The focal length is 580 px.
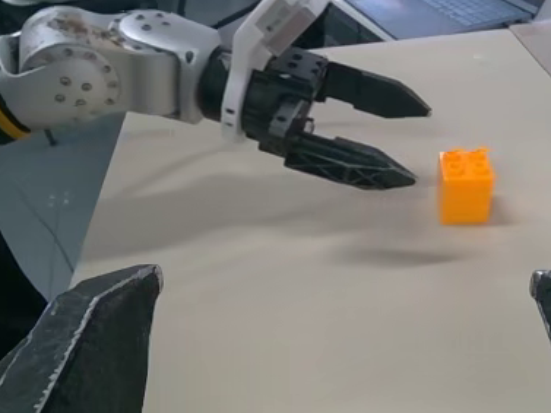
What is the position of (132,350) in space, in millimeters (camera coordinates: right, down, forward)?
(-21, 22, 87)

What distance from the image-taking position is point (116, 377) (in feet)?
0.260

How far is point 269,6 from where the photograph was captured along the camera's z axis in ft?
1.071

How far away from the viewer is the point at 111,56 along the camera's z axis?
35.9 centimetres

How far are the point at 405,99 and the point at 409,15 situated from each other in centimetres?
76.7

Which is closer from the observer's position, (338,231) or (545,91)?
(338,231)

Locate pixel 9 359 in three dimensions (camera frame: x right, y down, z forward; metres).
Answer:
(-0.031, 0.018, 0.068)

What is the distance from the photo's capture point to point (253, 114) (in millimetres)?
356

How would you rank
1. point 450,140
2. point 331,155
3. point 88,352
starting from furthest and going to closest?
point 450,140 → point 331,155 → point 88,352

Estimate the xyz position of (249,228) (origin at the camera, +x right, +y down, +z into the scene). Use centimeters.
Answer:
(-1.7, 1.5, 38.9)

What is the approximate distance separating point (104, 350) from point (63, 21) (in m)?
0.329

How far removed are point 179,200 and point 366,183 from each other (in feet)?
0.479

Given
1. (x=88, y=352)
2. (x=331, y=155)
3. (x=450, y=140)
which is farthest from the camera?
(x=450, y=140)

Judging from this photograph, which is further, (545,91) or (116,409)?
(545,91)

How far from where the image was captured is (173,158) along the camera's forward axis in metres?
0.470

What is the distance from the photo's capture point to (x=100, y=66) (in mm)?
357

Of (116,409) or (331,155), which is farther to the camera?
(331,155)

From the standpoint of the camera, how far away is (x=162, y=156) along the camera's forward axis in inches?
18.58

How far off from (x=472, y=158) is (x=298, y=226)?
119 mm

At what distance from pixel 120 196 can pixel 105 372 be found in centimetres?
37.3

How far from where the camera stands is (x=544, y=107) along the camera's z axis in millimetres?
474

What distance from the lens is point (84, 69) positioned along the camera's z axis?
354mm

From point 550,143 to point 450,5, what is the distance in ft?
2.482
